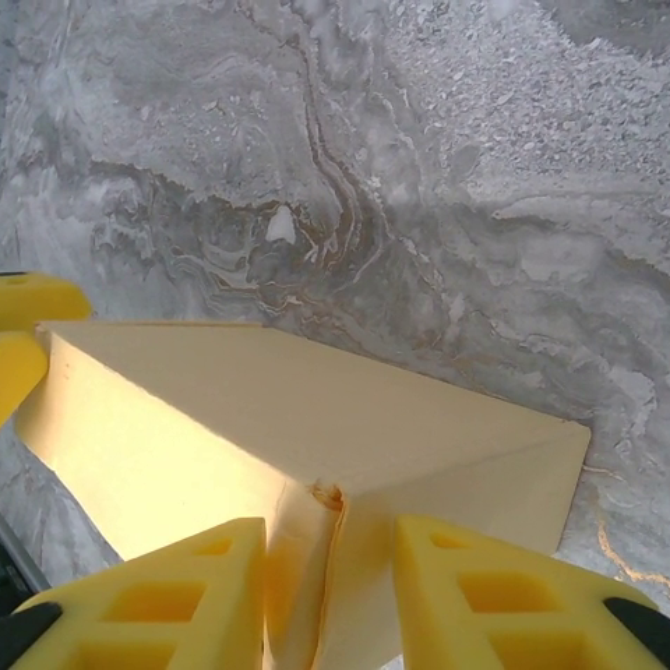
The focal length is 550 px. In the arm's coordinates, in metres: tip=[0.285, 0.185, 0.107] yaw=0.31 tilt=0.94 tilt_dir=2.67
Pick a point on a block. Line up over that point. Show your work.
Block: at (211, 425)
Spot straight below the gripper: (333, 542)
Offset right in the picture ≈ -0.030 m
Offset up in the picture ≈ 0.020 m
Picture right, in the arm's axes = (cos(yaw), sin(yaw)) = (cos(0.31), sin(0.31)) = (0.952, 0.305)
Picture up, in the arm's axes = (-sin(yaw), cos(yaw)) = (-0.305, 0.952)
Move = offset right × picture right + offset up × picture up = -0.030 × (0.952, 0.305) + 0.020 × (-0.305, 0.952) = (-0.035, 0.010) m
New position = tip + move = (0.285, 0.185) + (-0.035, 0.010) = (0.250, 0.195) m
Length of the move = √((-0.035)² + 0.010²) = 0.036 m
Lined up before moving (within 0.02 m)? 0.036 ≥ 0.02, so no
